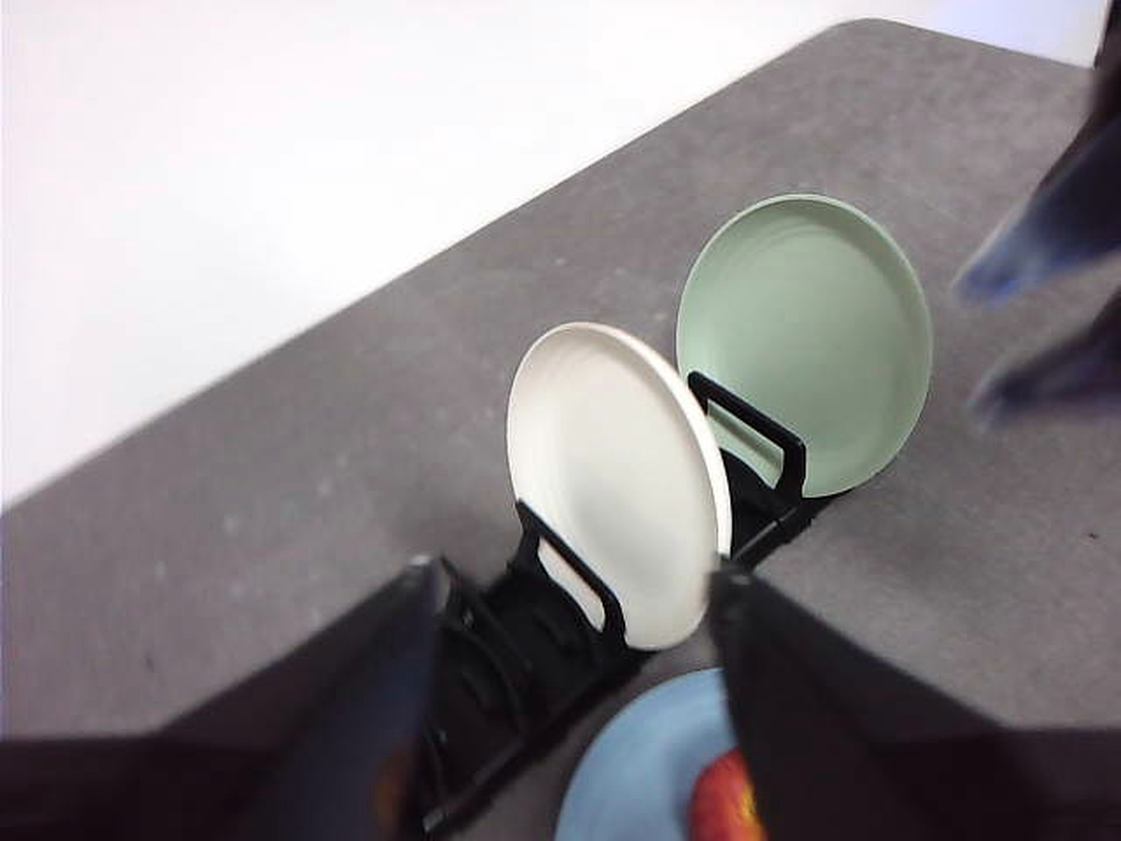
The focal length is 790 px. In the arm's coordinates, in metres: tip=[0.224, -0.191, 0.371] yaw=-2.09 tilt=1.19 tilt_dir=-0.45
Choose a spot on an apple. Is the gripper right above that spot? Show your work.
Apple: at (722, 805)
Spot straight below the gripper: below the image
Error right in the image ~ 0.019 m
Error up in the image ~ -0.042 m, ignoring height (the point only appears above the landing spot because of the viewpoint)
Image right, in the arm's axes = (cos(yaw), sin(yaw)) = (cos(-2.09), sin(-2.09)) = (-0.496, -0.868)
Image up, in the arm's axes = (-sin(yaw), cos(yaw)) = (0.868, -0.496)
Move = error right * image right + error up * image up = 0.019 * (-0.496, -0.868) + (-0.042) * (0.868, -0.496) = (-0.046, 0.004) m
New position = tip + move = (0.224, -0.191) + (-0.046, 0.004) = (0.178, -0.187) m
Length of the move = sqrt((-0.046)**2 + 0.004**2) = 0.046 m
Lined up (within 0.02 m)? 0.046 >= 0.02, so no
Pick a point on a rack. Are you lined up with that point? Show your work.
Rack: at (526, 649)
Spot straight below the gripper: below the image
Error right in the image ~ -0.100 m
Error up in the image ~ 0.205 m
Image right, in the arm's axes = (cos(yaw), sin(yaw)) = (cos(-2.09), sin(-2.09)) = (-0.496, -0.868)
Image up, in the arm's axes = (-sin(yaw), cos(yaw)) = (0.868, -0.496)
Move = error right * image right + error up * image up = -0.100 * (-0.496, -0.868) + 0.205 * (0.868, -0.496) = (0.228, -0.015) m
New position = tip + move = (0.224, -0.191) + (0.228, -0.015) = (0.452, -0.206) m
Length of the move = sqrt(0.228**2 + (-0.015)**2) = 0.228 m
Lined up (within 0.02 m)? 0.228 >= 0.02, so no
